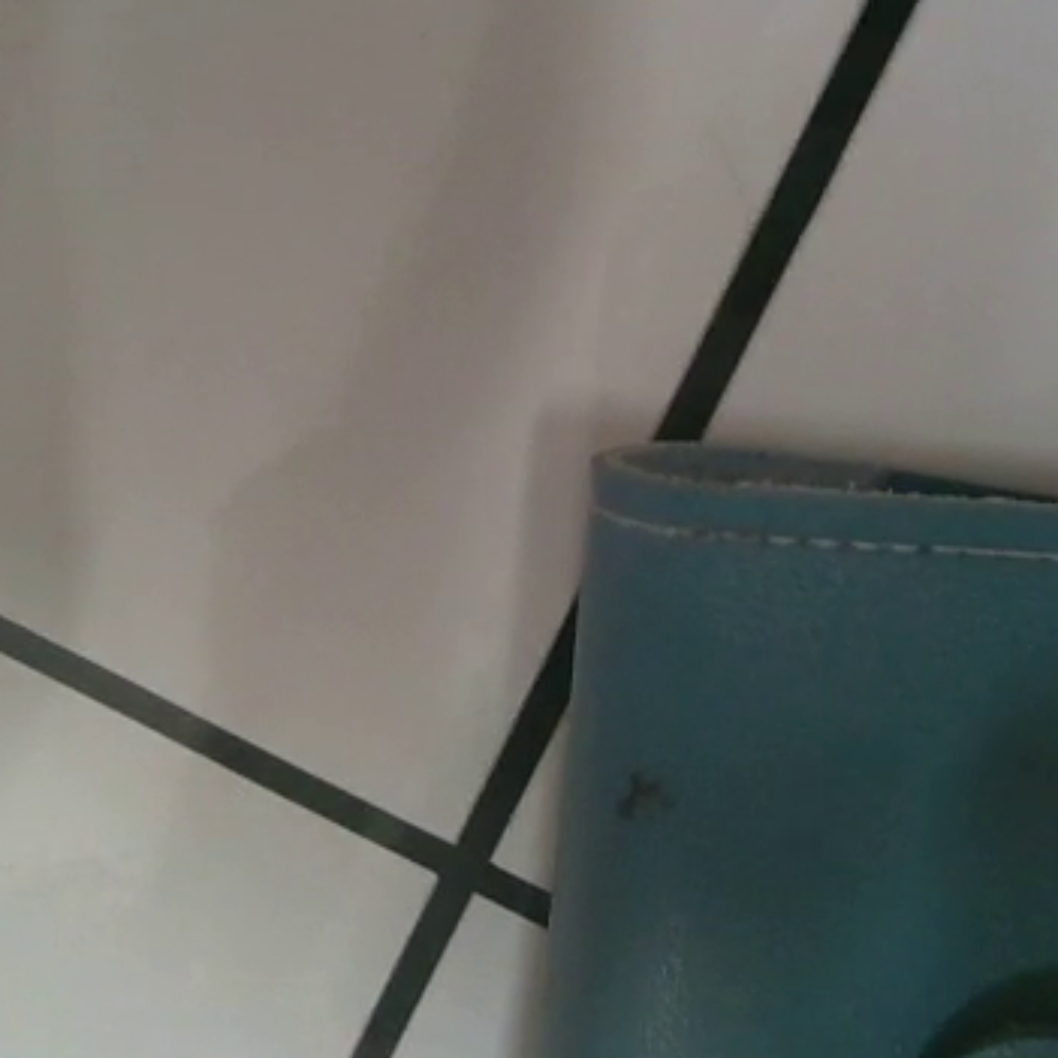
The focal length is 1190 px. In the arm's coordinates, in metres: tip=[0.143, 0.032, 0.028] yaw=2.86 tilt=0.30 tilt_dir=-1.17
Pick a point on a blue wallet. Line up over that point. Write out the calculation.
Blue wallet: pixel (987, 749)
Spot straight below the gripper: (572, 884)
Error right in the picture ≈ 0.033 m
Error up in the picture ≈ 0.014 m
Picture right, in the arm's axes = (cos(yaw), sin(yaw)) = (cos(2.86), sin(2.86)) = (-0.961, 0.278)
Picture up, in the arm's axes = (-sin(yaw), cos(yaw)) = (-0.278, -0.961)
Move = error right · picture right + error up · picture up = 0.033 · (-0.961, 0.278) + 0.014 · (-0.278, -0.961) = (-0.036, -0.004) m
Goal = tip + move = (0.143, 0.032) + (-0.036, -0.004) = (0.107, 0.028) m
Length of the move = √((-0.036)² + (-0.004)²) = 0.036 m
Lined up already (within 0.02 m)? 0.036 ≥ 0.02, so no
